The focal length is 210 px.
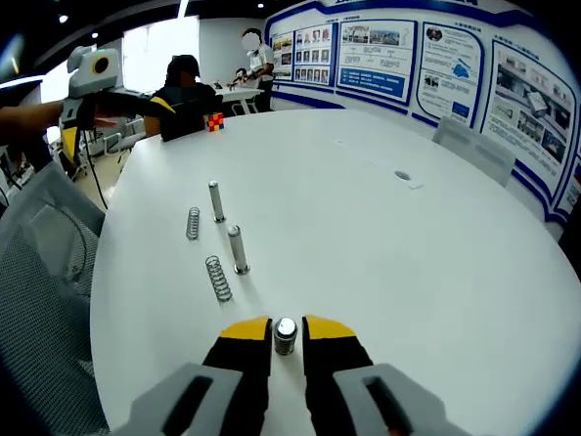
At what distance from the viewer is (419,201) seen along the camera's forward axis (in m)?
0.331

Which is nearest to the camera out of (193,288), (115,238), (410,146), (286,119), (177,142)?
(193,288)

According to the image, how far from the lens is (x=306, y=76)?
2.899 metres

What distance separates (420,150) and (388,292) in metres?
0.621

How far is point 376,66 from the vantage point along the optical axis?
180.1cm

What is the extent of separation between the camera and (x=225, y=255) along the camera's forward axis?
0.225m

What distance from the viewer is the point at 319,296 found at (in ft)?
0.624

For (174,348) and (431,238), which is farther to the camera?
(431,238)

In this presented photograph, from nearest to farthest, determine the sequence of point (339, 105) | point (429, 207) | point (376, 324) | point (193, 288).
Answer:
point (376, 324), point (193, 288), point (429, 207), point (339, 105)

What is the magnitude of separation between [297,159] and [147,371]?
0.438 meters

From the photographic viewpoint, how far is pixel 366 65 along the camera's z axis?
6.223 ft

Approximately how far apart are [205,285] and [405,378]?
0.194 metres

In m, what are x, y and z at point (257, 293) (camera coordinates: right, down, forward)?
(-0.032, 0.074, 0.190)

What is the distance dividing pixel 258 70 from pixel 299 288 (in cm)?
268.6

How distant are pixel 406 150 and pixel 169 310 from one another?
27.94 inches

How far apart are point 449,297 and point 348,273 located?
0.446 ft

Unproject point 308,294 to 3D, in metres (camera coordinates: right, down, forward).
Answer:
(0.018, 0.075, 0.192)

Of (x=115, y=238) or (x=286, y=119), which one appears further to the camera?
(x=286, y=119)

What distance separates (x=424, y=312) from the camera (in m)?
0.170

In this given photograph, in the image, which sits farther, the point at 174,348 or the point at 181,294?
the point at 181,294

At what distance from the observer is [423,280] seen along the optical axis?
0.202 meters

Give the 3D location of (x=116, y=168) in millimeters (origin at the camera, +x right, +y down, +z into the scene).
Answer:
(-2532, -735, 2166)

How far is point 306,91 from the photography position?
305.6 cm
